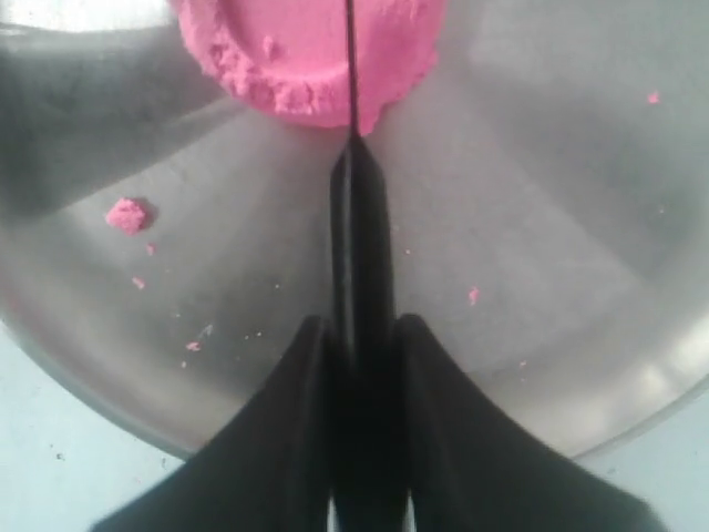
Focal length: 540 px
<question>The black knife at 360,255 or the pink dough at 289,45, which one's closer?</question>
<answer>black knife</answer>
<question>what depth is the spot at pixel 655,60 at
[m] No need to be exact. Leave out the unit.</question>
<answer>0.16</answer>
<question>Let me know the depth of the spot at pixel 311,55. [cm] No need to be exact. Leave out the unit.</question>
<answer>14</answer>
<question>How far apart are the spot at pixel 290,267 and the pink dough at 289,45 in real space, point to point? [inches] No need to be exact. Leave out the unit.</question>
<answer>2</answer>
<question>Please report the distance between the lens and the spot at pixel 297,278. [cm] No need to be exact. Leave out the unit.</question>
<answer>16</answer>
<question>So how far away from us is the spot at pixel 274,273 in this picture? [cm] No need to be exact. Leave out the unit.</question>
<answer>16</answer>
